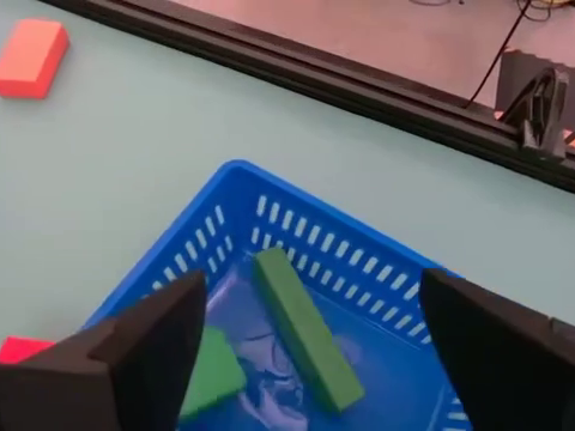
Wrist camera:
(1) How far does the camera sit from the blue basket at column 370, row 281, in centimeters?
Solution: 18 cm.
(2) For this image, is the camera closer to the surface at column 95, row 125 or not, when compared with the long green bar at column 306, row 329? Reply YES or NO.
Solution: NO.
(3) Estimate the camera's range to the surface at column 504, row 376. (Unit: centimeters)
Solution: 7 cm.
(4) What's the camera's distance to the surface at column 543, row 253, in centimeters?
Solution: 22 cm.
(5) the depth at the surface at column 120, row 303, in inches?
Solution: 5 in.
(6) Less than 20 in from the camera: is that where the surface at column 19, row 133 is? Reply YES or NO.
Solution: YES.
